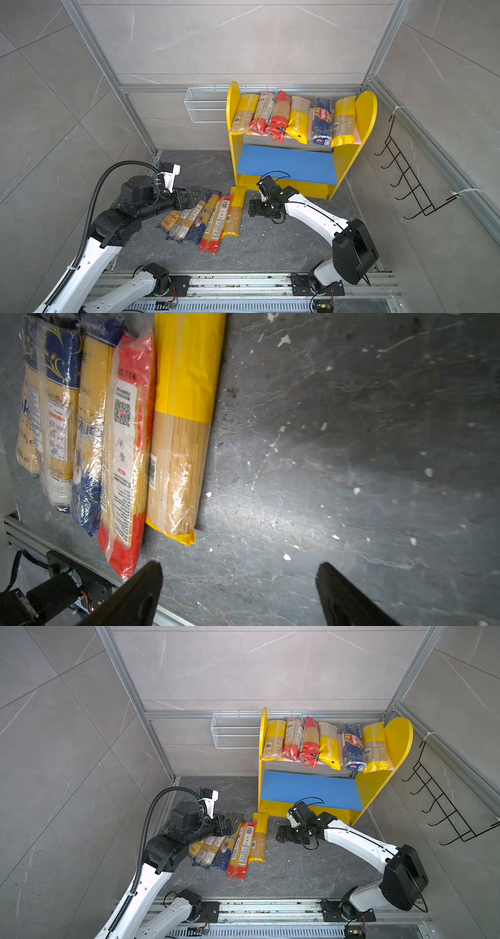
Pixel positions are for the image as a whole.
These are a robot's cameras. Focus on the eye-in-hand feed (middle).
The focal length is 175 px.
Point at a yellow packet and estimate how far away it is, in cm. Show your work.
Position in the image: (181, 435)
Opposite edges: (153, 427), (210, 429)
Apparent span = √((210 - 153)² + (429 - 427)²) = 57 px
True span ≈ 6.2 cm
Depth = focal length · true span / apparent span = 175 · 6.2 / 57 = 19.0 cm
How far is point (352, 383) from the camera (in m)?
0.14
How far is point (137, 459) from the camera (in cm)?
19.6
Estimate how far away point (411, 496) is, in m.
0.14
